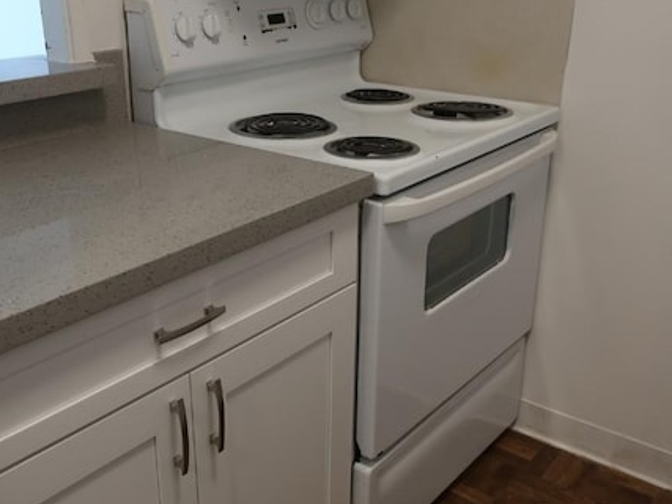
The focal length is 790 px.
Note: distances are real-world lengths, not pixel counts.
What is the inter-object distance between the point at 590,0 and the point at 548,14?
0.31 feet

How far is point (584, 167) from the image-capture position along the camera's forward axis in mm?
1861

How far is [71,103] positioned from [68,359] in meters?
0.79

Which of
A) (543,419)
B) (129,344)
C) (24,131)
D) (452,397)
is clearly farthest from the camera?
(543,419)

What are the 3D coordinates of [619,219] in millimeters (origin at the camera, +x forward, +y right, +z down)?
(1846, 639, -72)

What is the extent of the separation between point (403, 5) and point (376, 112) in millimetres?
346

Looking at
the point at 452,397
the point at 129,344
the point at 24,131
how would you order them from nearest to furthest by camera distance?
1. the point at 129,344
2. the point at 24,131
3. the point at 452,397

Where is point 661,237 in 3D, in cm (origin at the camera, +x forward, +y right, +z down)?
(180, 71, -3)

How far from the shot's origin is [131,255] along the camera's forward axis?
0.99m

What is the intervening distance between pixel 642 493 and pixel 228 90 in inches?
53.8

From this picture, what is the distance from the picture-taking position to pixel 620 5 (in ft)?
5.60

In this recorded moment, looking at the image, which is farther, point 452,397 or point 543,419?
point 543,419

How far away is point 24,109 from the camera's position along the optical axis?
1.49 metres

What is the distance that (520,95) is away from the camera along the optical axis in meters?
1.90

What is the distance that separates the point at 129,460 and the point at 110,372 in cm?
14

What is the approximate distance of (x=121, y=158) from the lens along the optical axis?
4.65 ft

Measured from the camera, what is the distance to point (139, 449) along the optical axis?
1067 mm

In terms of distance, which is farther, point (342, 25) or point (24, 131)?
point (342, 25)

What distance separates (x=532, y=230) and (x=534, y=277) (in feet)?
0.47

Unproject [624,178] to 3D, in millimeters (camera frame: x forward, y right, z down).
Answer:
(1811, 635, -161)

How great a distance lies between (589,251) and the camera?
1.91 metres

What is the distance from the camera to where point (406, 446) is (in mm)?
1650

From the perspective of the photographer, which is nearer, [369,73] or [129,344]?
[129,344]
